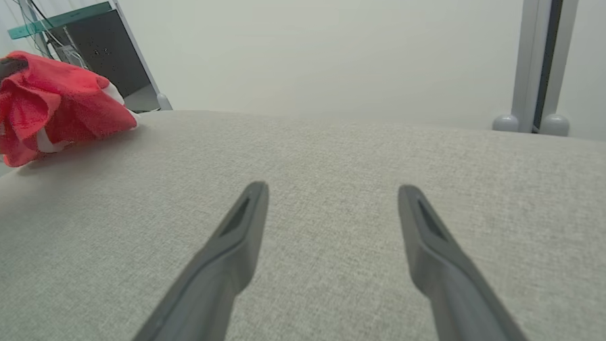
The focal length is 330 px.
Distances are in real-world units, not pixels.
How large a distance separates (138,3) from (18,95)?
685 millimetres

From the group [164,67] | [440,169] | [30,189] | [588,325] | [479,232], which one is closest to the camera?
[588,325]

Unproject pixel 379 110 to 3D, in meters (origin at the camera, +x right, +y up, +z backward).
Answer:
(0.146, 0.118, -0.634)

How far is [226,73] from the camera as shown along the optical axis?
0.834 meters

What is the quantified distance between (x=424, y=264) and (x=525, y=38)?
0.508 m

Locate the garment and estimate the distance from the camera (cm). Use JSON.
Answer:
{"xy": [48, 108], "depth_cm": 32.1}

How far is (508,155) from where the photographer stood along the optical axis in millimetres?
234

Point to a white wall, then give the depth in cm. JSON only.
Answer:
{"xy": [324, 23], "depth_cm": 60.4}

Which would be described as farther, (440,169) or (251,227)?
(440,169)

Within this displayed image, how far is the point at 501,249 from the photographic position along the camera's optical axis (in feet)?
0.518

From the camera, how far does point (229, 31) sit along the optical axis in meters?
0.749

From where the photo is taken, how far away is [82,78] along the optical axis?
36.7 centimetres

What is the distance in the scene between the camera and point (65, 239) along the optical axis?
0.864 feet

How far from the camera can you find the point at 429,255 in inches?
2.96

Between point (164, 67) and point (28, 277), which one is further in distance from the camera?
point (164, 67)

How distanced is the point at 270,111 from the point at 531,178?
673mm

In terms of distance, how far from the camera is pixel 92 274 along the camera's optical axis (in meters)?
0.219

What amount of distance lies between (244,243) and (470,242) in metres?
0.134

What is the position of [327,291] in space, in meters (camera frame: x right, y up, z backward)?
(0.012, -0.060, -0.163)
